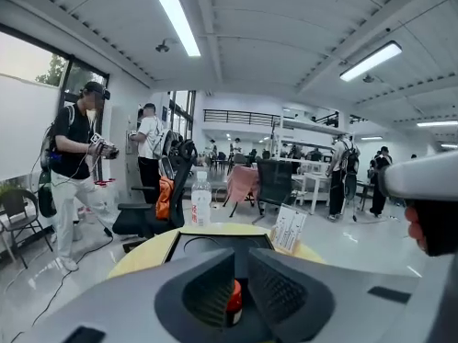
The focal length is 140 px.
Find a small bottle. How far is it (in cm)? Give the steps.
Location: (201, 188)
Edges: (201, 171), (201, 226)
Size in the image = 226 - 171 = 55 px
Real size ≈ 17.3 cm
Depth = focal length × real size / size in the image = 140 × 17.3 / 55 = 44.0 cm
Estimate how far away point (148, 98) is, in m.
2.82
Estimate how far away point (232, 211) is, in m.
2.37
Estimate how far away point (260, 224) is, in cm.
201.1
